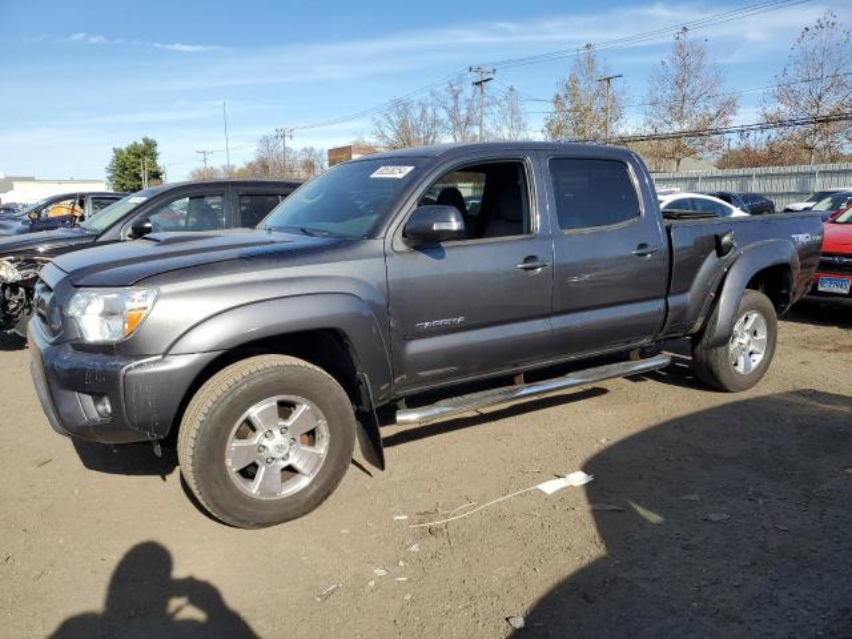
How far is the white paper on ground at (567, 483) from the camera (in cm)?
390.0
